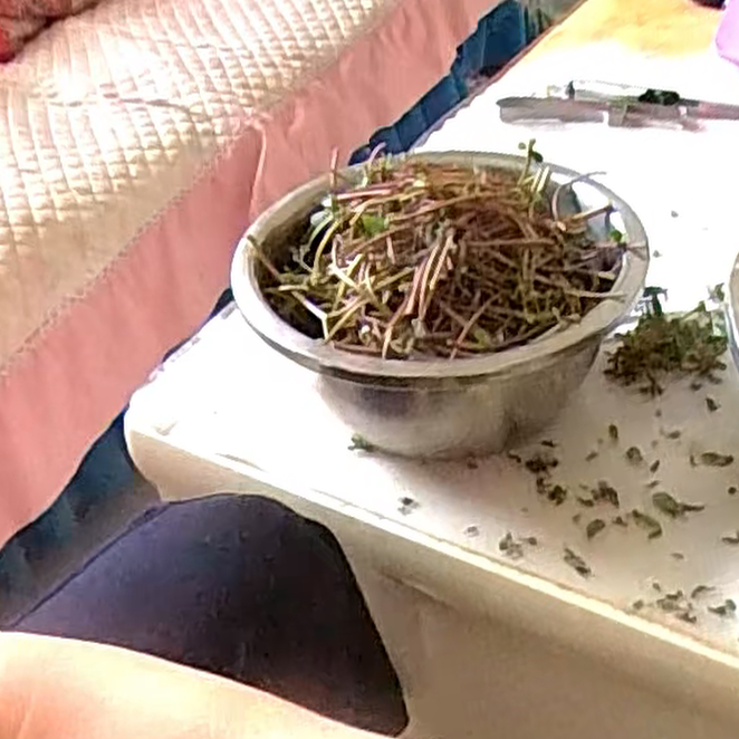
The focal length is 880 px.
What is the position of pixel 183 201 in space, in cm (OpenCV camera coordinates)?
(-21.0, -19.1, 102.6)

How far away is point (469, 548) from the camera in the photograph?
0.475 m

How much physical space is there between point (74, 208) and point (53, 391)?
0.198m

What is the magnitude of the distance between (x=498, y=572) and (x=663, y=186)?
1.708 feet

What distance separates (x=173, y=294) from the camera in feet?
3.448

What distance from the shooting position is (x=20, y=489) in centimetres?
88.8

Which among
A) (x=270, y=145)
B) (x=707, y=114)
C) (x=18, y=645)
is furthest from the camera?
(x=270, y=145)

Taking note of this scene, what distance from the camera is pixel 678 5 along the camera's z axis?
104.1 cm

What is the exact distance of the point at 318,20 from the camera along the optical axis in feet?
4.155

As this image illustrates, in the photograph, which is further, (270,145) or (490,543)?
(270,145)

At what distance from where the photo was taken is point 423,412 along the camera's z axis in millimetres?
501

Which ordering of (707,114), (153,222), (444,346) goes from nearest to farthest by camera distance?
(444,346)
(707,114)
(153,222)

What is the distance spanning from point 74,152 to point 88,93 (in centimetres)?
14.3

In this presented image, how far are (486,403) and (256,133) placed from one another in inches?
27.66

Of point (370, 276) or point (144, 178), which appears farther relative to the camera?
point (144, 178)

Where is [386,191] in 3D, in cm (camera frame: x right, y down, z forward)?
(1.1, -10.3, 51.3)

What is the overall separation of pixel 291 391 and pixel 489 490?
15.5 centimetres

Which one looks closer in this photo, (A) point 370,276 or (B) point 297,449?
(A) point 370,276

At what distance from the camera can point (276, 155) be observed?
3.817 ft

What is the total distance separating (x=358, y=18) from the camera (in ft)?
4.332

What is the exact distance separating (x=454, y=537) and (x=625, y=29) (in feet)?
2.460

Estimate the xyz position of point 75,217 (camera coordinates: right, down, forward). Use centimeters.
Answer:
(-30.8, -16.0, 95.5)

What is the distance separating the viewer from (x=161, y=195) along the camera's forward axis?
1017 mm
